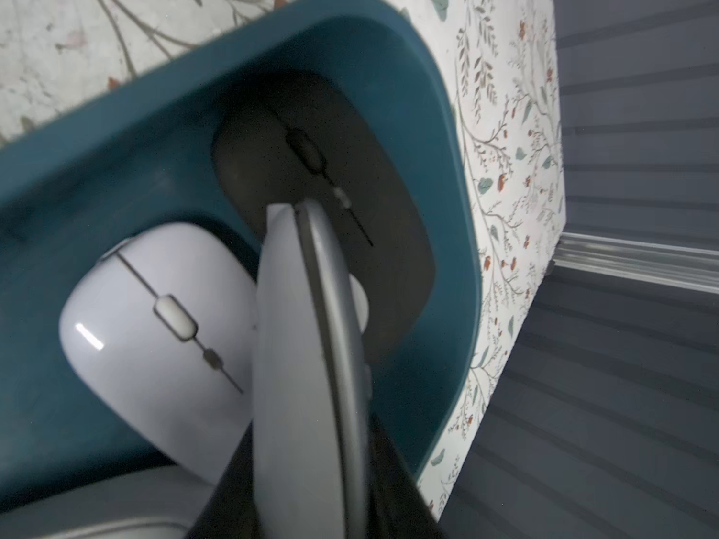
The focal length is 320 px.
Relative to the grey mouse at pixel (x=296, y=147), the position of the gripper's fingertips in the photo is lower.
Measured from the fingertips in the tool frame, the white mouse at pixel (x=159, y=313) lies 4.9 cm to the left, 2.8 cm up and 1.5 cm forward.
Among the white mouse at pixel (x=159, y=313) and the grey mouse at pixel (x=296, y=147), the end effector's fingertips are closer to the white mouse.
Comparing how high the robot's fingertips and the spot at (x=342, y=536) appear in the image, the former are higher.
